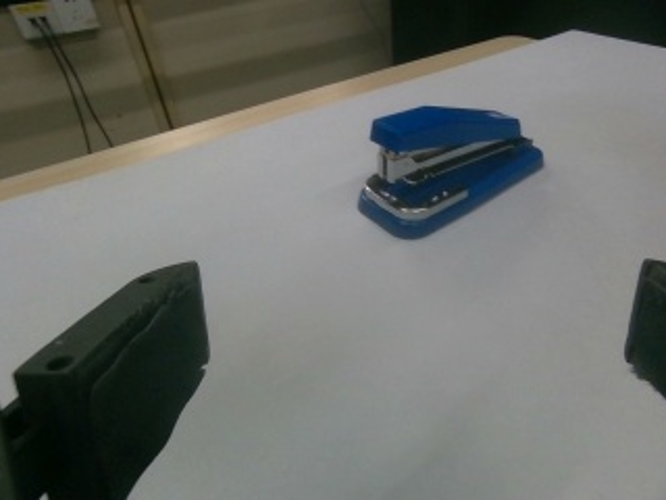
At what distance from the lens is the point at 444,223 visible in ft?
0.872

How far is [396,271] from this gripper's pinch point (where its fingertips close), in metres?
0.130

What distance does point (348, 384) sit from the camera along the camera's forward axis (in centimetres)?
19.0

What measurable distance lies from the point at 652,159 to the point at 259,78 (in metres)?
1.418

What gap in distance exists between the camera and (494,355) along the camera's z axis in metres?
0.193

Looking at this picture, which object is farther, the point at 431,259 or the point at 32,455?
the point at 431,259

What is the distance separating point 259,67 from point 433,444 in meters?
1.544

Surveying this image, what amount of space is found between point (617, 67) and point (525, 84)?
0.110 m

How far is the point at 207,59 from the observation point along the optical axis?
4.676 ft

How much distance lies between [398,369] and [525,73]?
0.394 meters

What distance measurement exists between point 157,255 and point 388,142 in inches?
5.91

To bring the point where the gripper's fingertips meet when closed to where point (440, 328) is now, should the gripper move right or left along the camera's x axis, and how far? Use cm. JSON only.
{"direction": "right", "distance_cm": 3.2}

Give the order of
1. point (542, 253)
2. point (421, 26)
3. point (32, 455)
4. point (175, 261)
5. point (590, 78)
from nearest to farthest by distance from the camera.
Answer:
point (32, 455), point (542, 253), point (175, 261), point (590, 78), point (421, 26)

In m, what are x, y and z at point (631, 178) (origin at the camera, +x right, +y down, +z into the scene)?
(0.202, -0.049, 0.288)

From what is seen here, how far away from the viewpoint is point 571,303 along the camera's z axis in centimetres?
21.0

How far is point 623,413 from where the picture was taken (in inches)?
6.48

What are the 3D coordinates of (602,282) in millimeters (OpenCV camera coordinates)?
(137, 16, 218)

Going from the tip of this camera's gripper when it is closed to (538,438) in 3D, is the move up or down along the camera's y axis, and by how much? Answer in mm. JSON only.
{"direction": "down", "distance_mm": 63}

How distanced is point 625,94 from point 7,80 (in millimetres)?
1343

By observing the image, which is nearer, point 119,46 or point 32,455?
point 32,455

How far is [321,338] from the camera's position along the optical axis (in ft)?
0.694

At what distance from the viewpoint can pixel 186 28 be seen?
1.352 meters

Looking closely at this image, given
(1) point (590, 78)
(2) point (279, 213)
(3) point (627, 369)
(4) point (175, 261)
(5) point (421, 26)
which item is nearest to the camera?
(3) point (627, 369)

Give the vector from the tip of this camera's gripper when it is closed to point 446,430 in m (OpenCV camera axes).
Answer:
(0.025, 0.061, 0.057)

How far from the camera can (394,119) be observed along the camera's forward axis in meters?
0.251

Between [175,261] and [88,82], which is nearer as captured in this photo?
[175,261]

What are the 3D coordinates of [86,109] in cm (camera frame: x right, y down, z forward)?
(-67.2, -38.5, 129.0)
